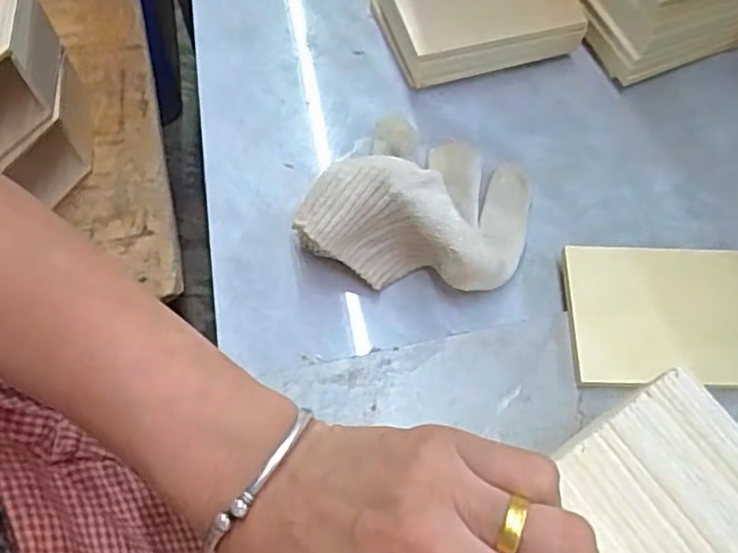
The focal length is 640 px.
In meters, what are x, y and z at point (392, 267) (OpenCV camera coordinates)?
(0.013, -0.005, 0.334)

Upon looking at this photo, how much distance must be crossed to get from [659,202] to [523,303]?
0.11m

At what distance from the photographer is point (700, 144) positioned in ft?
1.27

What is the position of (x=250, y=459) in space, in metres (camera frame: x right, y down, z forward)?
(-0.039, 0.061, 0.213)

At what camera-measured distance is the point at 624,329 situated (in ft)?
1.02

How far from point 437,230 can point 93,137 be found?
19.55 inches

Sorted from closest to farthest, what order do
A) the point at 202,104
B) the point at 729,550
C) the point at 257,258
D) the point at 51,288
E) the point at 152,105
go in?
the point at 729,550
the point at 51,288
the point at 257,258
the point at 202,104
the point at 152,105

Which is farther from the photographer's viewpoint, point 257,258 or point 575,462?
point 257,258

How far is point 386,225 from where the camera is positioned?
317 millimetres

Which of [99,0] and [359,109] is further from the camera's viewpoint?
[99,0]

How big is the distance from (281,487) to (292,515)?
0.038ft

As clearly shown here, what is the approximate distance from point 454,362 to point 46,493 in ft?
0.63

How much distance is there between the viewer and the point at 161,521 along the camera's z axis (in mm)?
315

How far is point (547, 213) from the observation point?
1.183 ft

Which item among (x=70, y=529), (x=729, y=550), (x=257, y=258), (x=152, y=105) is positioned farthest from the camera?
(x=152, y=105)

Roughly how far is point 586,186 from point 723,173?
0.09 meters

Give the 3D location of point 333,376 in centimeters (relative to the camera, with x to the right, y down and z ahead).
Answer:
(-1.7, 4.9, 31.0)

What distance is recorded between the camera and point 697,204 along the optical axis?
37.3 centimetres

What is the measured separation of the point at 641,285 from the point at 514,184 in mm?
91

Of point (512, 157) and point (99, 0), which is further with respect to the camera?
point (99, 0)

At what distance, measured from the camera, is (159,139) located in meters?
0.68

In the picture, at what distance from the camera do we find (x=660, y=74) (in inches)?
15.93

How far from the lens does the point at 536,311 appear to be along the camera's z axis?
1.082 ft
